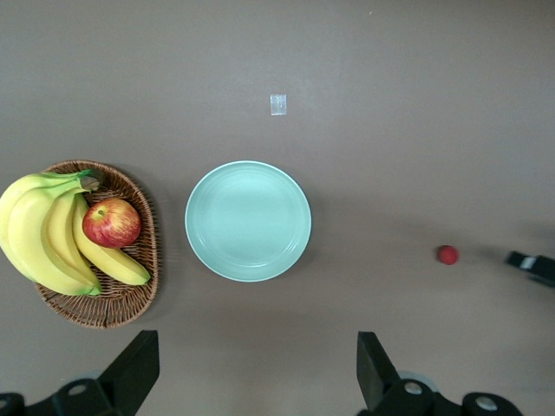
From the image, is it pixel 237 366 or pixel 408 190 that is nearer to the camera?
pixel 408 190

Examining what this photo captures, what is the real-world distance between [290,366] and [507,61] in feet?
2.007

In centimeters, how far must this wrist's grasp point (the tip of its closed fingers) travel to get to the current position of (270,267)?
39.3

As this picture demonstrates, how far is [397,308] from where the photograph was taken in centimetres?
58.8

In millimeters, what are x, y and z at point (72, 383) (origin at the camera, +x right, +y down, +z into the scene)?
(-65, 53, 104)

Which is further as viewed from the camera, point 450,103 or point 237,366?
point 237,366

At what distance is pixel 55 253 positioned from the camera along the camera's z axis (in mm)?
478

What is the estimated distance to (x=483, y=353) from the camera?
0.605 m

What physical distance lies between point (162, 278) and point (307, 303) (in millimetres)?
254

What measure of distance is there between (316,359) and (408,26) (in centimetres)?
56.7

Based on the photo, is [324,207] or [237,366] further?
[237,366]

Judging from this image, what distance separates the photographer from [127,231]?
0.494 meters

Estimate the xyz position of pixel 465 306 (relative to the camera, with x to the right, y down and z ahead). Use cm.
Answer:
(32.5, 16.6, 58.6)

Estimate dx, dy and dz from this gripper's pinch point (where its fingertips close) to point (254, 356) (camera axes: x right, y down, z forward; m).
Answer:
(-0.037, 0.202, 0.447)

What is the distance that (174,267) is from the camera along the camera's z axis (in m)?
0.573

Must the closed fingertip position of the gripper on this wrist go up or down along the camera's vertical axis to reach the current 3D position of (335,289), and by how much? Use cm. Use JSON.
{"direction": "down", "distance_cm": 7.1}

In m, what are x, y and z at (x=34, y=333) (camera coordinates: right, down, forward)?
(-0.445, 0.220, 0.603)

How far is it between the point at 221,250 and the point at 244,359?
0.213 meters

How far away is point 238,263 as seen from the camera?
56.5 centimetres

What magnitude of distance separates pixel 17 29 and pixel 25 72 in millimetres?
58

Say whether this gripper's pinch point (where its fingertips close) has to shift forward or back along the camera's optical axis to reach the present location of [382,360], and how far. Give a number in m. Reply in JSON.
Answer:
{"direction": "back", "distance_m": 0.042}

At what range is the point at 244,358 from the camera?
61.2cm

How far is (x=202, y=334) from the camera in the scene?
1.973 ft

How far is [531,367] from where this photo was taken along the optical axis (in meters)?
0.609

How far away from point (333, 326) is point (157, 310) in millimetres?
313
